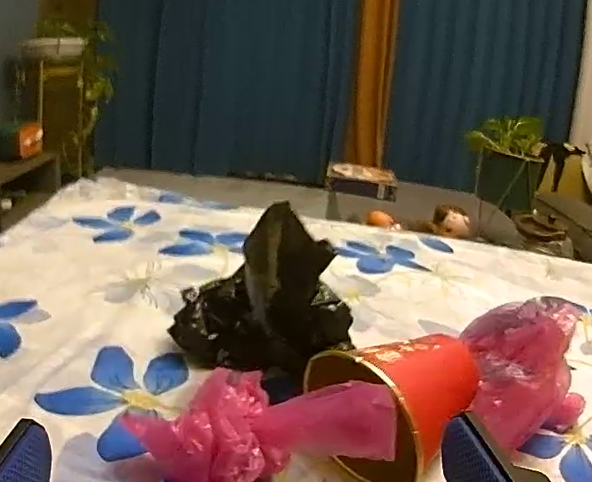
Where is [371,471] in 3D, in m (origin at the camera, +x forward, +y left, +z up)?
(0.236, -0.040, -0.115)

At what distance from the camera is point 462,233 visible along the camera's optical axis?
4.251 ft

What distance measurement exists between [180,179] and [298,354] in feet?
10.157

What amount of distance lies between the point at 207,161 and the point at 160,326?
10.271ft

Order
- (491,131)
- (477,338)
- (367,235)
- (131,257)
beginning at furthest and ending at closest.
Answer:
(491,131)
(367,235)
(131,257)
(477,338)

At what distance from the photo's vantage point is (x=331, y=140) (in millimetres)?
3341

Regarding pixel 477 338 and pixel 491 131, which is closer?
pixel 477 338

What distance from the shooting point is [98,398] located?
267 mm

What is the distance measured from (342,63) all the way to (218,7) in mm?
883

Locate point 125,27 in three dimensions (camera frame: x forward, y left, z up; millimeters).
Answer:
(3051, 1104, 1450)

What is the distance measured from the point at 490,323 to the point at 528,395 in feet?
0.218

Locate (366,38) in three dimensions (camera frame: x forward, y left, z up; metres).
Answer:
(3.089, -0.471, 1.310)

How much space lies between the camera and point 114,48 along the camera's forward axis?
10.152ft

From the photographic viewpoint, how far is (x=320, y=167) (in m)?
3.410

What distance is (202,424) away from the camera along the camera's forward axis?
8.00 inches

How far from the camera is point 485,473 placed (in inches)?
3.46

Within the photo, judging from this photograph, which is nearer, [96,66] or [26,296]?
[26,296]

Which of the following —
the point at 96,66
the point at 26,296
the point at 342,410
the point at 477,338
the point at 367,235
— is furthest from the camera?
the point at 96,66

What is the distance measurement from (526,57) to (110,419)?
3.560 metres

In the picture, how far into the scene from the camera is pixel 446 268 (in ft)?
1.761

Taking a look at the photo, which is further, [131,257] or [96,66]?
[96,66]

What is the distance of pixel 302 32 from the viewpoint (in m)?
3.104

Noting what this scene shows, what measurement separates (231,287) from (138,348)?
0.075m
